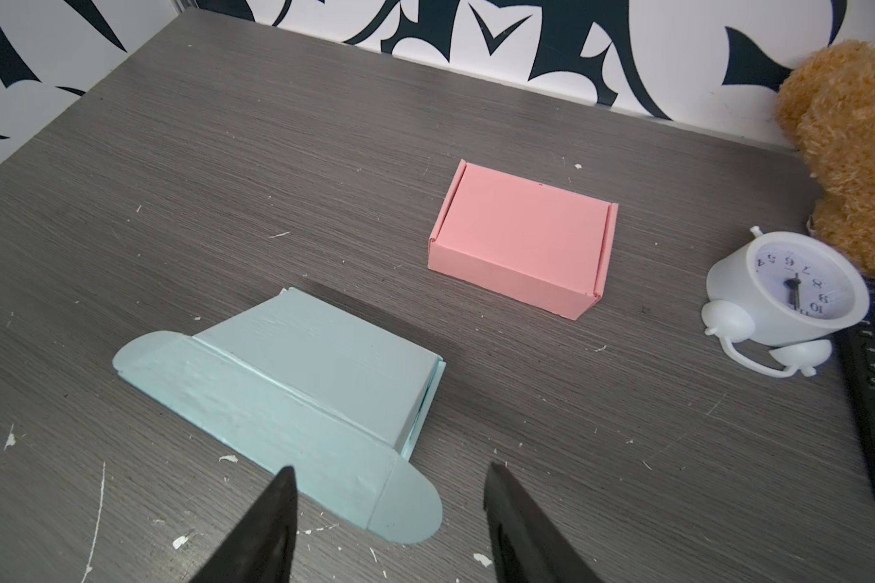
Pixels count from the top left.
Moving straight along its axis, the tool tip reaches the level of the closed pink box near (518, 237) after 0.228 meters.
The left/right gap between the gripper fingers and the closed pink box measures 0.108 meters to the right.
